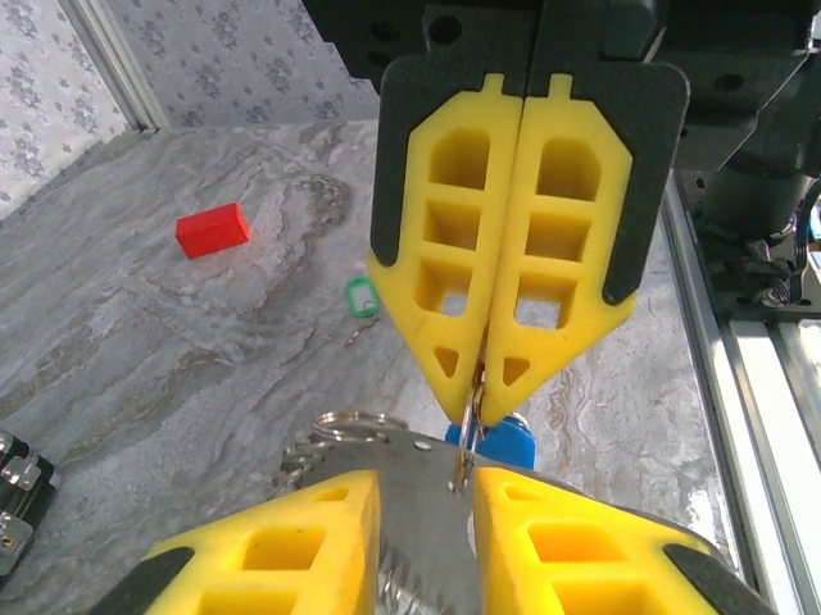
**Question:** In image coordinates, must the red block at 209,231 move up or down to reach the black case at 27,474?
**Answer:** down

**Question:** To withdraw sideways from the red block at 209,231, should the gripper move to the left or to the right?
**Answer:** right

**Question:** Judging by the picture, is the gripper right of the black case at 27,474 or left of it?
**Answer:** right

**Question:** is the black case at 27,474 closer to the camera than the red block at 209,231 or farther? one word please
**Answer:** closer

